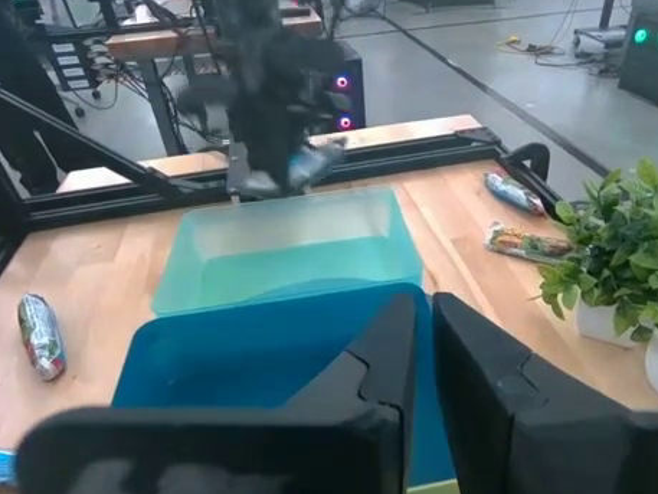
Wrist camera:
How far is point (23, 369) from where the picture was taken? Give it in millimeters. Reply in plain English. That's 495 mm.
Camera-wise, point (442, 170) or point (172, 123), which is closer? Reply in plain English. Point (442, 170) is nearer.
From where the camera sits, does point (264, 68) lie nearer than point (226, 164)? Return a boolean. true
